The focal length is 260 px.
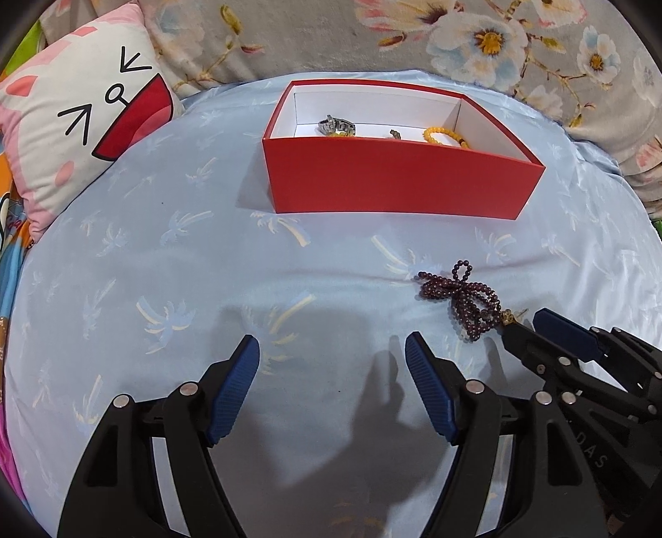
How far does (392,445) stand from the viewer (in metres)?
0.105

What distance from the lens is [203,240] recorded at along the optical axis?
18.3cm

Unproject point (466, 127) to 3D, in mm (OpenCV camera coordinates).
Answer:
(180, -188, 270)

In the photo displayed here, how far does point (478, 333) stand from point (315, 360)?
100 millimetres

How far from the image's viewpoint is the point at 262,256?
0.572ft

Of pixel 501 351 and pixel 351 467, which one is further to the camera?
pixel 501 351

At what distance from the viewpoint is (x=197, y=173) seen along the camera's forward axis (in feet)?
0.790

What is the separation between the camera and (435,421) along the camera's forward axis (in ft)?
0.237

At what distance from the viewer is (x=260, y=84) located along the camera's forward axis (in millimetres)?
373

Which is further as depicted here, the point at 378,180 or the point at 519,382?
the point at 378,180

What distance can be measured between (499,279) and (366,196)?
0.119 metres

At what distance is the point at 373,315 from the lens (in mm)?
148

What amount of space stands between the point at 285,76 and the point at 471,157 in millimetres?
407

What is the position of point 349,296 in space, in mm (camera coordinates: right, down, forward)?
(12, 17, 156)

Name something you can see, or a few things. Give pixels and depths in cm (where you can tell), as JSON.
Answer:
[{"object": "red box", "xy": [396, 185], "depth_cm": 17.7}, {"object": "necklace", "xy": [463, 299]}, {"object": "yellow bead bracelet", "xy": [445, 136]}, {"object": "grey floral blanket", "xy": [455, 34]}, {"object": "silver watch", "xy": [337, 126], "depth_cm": 28.7}]

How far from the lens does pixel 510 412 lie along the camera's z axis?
6.1cm

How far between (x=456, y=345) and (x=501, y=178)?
13.7 cm

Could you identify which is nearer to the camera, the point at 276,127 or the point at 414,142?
the point at 414,142
